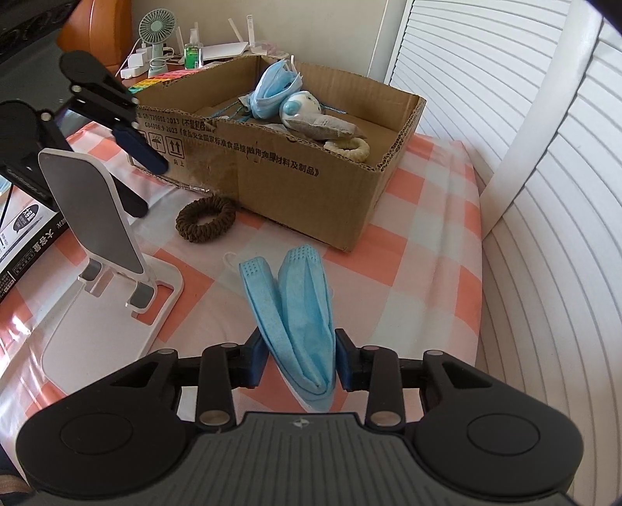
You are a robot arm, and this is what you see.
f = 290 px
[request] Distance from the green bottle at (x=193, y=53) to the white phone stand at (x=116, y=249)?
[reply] 759 mm.
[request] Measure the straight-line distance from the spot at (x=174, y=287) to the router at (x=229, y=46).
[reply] 865 mm.
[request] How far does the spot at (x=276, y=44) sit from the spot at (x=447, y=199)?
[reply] 848 mm.
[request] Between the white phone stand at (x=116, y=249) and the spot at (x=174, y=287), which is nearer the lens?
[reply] The white phone stand at (x=116, y=249).
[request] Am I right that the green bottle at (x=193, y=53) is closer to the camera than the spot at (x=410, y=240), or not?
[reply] Nope.
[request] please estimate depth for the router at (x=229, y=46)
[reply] 684 mm.
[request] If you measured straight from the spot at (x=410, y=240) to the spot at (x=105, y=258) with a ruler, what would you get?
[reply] 233 mm.
